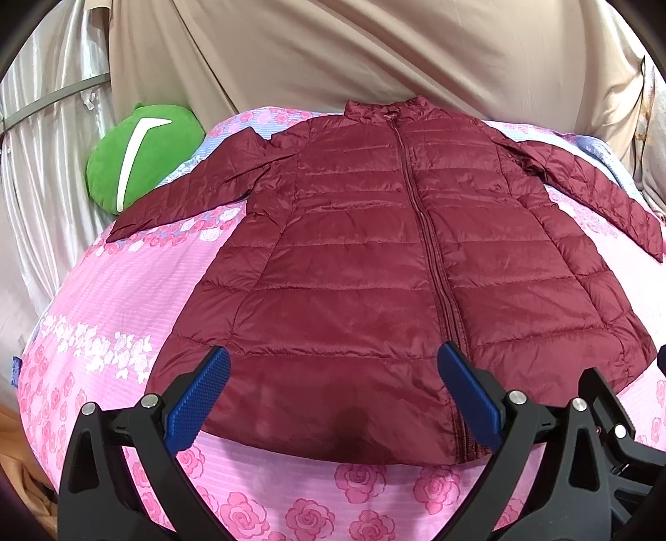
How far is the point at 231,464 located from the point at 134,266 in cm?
42.0

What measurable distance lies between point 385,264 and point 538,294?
0.199 metres

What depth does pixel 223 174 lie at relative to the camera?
0.511 m

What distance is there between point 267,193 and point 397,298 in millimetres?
334

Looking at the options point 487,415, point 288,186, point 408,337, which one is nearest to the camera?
point 487,415

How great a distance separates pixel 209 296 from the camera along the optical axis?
29.9 cm

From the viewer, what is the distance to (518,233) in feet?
1.031

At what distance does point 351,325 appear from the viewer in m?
0.245

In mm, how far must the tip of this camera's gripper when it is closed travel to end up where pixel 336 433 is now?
98

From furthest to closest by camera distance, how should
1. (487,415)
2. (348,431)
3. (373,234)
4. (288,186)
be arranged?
(288,186)
(373,234)
(348,431)
(487,415)

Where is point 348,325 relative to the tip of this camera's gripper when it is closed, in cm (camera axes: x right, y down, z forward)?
(1.9, 1.5, 11.5)

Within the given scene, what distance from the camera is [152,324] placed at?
0.993 ft

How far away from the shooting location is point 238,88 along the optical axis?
0.580m

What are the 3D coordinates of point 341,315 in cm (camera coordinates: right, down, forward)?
(1.2, 4.2, 25.6)

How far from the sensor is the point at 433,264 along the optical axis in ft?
0.993

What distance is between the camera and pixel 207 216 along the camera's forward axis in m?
0.478

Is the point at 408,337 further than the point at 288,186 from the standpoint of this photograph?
No

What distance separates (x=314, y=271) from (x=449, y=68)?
662 millimetres

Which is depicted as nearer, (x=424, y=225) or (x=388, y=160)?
(x=424, y=225)

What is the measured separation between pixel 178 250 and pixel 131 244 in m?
0.188

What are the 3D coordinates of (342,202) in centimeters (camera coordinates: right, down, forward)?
(2.1, -11.6, 40.5)

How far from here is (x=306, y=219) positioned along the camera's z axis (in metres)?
0.390

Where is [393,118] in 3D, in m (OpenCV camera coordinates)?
(0.172, -0.419, 0.592)

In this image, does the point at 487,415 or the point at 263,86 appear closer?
the point at 487,415

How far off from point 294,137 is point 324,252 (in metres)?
0.419

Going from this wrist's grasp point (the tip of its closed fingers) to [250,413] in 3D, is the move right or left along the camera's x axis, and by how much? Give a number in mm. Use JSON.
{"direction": "left", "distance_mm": 68}

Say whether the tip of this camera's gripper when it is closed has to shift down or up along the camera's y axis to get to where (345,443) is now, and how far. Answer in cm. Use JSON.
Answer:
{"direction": "down", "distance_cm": 9.4}
